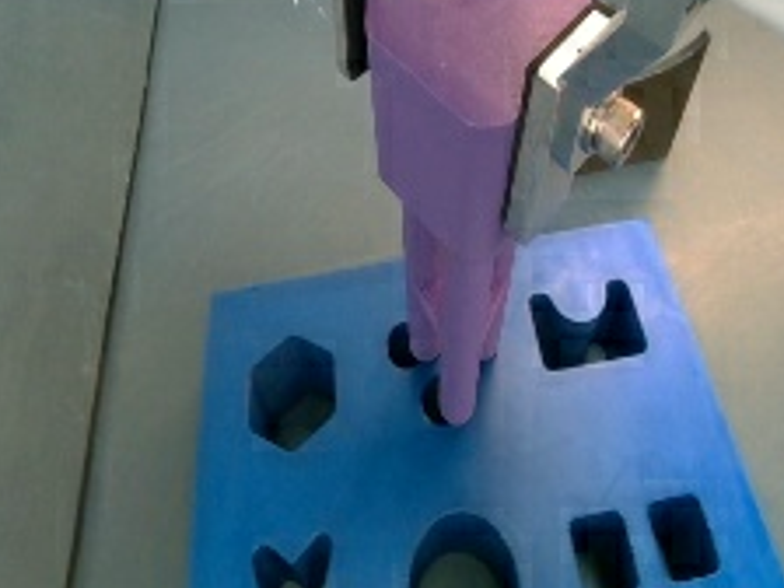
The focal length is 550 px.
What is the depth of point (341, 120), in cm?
39.9
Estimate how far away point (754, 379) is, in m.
0.296
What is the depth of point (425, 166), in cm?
14.4
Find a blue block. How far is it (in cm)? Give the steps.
Location: (614, 505)
Edges: (201, 449), (733, 449)
Span in the image = 733 - 201 = 532 px
Physical span: about 22.9 cm
Depth = focal length * physical span / span in the image = 550 * 22.9 / 532 = 23.7 cm
